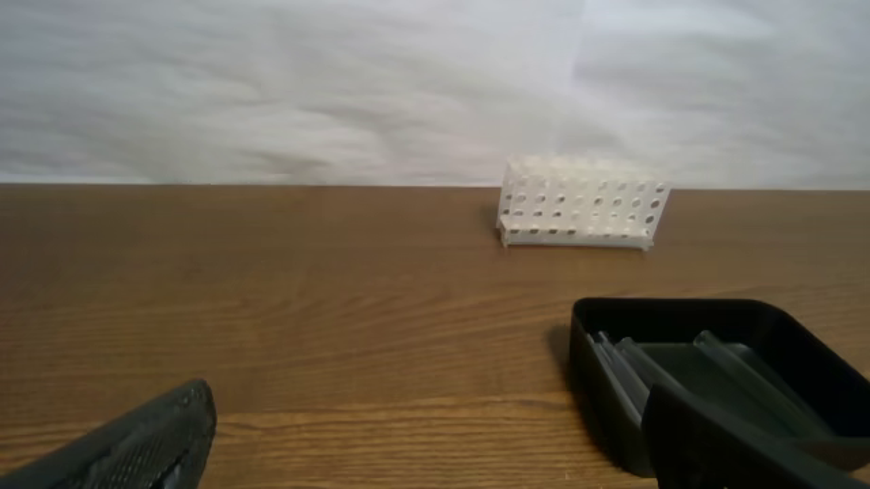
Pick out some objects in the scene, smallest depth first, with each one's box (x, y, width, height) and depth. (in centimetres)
- black plastic tray: [570, 299, 300, 178], 30.7 cm
- clear plastic tube: [693, 330, 139, 107], 32.0 cm
- clear plastic tube: [617, 337, 67, 53], 34.8 cm

